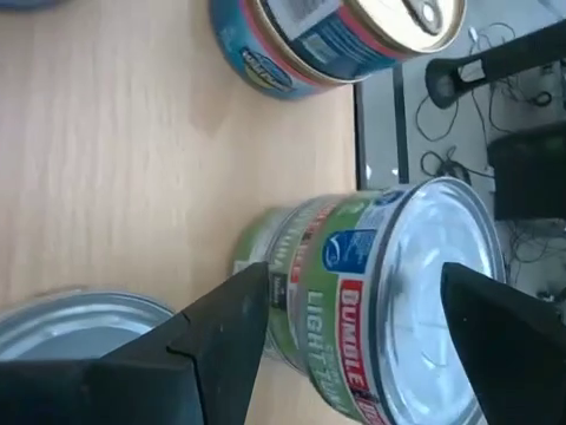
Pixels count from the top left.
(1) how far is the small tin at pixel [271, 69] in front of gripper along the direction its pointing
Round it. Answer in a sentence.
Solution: Only counting the approach direction, the small tin at pixel [271, 69] is forward of the fingertip plane by 0.09 metres.
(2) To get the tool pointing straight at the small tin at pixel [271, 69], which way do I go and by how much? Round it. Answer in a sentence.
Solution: The horizontal and vertical correction to target the small tin at pixel [271, 69] is 0.03 metres to the left and 0.06 metres up.
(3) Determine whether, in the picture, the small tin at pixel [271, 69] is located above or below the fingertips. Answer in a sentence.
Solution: The small tin at pixel [271, 69] appears above the fingertips in the picture.
